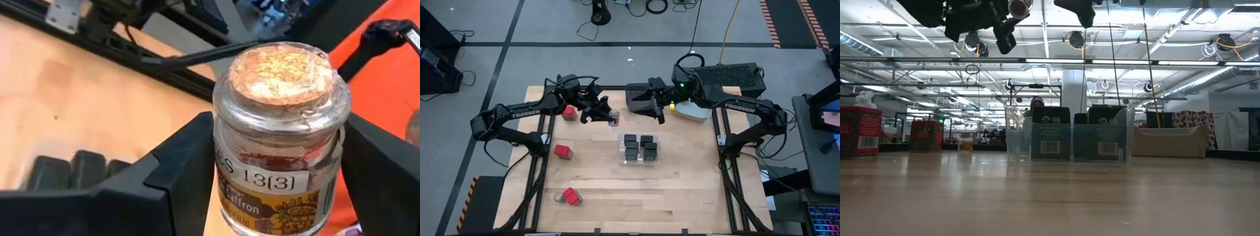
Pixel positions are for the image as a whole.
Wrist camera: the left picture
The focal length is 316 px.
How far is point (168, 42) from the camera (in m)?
0.893
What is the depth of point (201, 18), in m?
0.972
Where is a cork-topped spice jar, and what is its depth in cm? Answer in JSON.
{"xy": [278, 140], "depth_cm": 7.6}
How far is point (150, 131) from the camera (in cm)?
55.0
